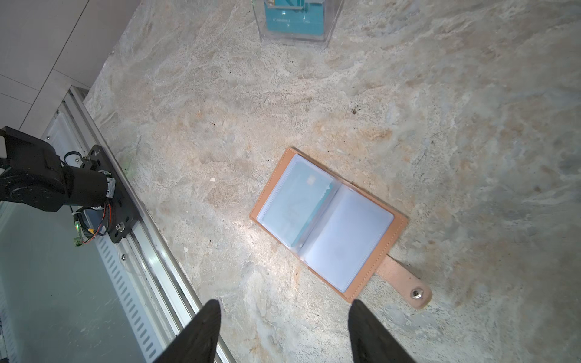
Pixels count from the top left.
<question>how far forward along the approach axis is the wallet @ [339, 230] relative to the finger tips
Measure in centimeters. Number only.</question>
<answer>12.7</answer>
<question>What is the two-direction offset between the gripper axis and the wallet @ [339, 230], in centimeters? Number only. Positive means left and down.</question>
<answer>-7.0, 4.9</answer>
